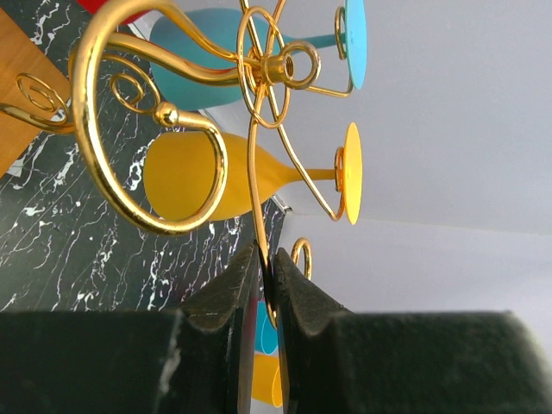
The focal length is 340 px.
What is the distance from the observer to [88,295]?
1.427ft

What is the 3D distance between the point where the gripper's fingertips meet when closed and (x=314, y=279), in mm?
818

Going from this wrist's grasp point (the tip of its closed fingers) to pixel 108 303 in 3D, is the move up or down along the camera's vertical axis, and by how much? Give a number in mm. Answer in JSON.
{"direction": "down", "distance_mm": 111}

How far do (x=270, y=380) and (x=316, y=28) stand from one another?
22.14 inches

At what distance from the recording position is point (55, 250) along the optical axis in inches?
15.50

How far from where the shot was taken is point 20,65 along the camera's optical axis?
33.4cm

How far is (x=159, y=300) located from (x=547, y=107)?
25.96 inches

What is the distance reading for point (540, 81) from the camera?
45.2 cm

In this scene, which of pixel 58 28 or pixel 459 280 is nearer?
pixel 58 28

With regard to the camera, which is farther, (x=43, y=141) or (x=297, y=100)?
(x=297, y=100)

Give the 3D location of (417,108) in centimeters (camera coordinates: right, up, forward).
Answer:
(24.5, 16.7, 55.5)

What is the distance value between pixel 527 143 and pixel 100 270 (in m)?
0.693

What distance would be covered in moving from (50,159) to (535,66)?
2.019 feet

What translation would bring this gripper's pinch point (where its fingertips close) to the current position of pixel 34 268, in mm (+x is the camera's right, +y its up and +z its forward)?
(-262, -47, 223)

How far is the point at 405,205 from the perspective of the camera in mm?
847

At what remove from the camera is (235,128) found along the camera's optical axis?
2.308 feet

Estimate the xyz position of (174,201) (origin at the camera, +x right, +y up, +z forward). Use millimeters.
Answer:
(-76, 6, 270)

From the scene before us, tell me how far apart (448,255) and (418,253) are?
0.068 metres

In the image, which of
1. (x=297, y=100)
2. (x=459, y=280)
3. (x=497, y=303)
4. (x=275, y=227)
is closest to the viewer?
(x=297, y=100)

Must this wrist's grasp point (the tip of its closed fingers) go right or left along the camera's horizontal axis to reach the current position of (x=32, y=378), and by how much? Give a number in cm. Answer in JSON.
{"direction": "left", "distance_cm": 1.9}

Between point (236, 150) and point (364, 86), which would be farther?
point (364, 86)

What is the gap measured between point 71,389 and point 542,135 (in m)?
0.692

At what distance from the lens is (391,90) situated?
1.748 feet

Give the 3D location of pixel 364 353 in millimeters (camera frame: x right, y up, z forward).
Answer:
(9, -13, 31)

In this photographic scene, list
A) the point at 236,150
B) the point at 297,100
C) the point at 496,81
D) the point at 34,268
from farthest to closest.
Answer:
the point at 297,100, the point at 496,81, the point at 34,268, the point at 236,150

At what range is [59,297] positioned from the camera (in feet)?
1.311

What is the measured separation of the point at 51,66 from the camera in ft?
1.187
